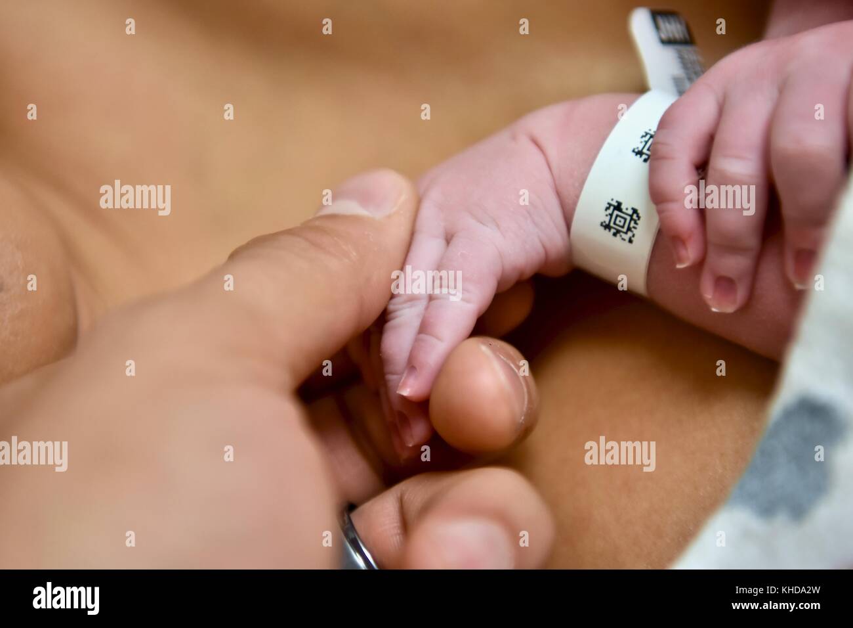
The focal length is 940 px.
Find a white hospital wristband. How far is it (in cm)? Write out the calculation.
Location: (620, 201)
Endpoints: (605, 279), (642, 95)
Apparent span = sqrt((642 - 605)^2 + (279 - 95)^2) = 188 px
Actual span ≈ 3.7 cm
Depth = focal length * actual span / apparent span = 940 * 3.7 / 188 = 18.5 cm
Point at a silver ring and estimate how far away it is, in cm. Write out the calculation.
Location: (354, 547)
Endpoints: (344, 509), (361, 568)
Apparent span = sqrt((361 - 344)^2 + (568 - 509)^2) = 61 px
Actual span ≈ 1.0 cm
Depth = focal length * actual span / apparent span = 940 * 1.0 / 61 = 15.4 cm
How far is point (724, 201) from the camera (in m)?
0.161
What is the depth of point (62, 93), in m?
0.213
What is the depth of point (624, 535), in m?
0.169
